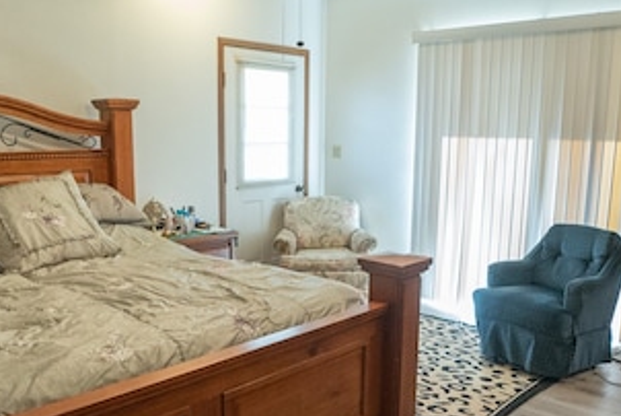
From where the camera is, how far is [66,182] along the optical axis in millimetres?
3255

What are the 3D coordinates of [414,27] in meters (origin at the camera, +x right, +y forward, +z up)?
(0.82, 5.01, 1.41)

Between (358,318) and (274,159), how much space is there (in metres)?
2.94

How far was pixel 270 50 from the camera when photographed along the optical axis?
5046 millimetres

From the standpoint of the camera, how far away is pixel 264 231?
5144mm

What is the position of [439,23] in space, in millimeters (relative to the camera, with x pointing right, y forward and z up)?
(986, 4867, 1400)

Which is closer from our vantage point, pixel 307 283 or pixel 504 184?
pixel 307 283

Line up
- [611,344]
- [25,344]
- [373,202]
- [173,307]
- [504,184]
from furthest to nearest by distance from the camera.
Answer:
[373,202], [504,184], [611,344], [173,307], [25,344]

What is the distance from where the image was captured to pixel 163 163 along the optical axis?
4.40m

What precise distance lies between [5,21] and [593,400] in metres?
3.87

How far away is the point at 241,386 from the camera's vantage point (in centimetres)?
204

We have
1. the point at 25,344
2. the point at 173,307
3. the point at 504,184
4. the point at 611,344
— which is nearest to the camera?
the point at 25,344

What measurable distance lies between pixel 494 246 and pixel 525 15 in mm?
1642

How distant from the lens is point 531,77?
4.37 metres

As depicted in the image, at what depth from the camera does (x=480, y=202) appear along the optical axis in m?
4.74

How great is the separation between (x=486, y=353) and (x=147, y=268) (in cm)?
216

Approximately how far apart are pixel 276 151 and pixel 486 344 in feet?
7.84

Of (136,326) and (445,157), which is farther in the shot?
(445,157)

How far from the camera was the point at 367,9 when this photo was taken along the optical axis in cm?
528

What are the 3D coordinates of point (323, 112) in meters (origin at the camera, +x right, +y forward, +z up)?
(0.12, 5.64, 0.85)

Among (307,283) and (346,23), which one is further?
(346,23)

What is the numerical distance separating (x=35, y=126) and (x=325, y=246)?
2.30 meters

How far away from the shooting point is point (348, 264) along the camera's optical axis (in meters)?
4.56
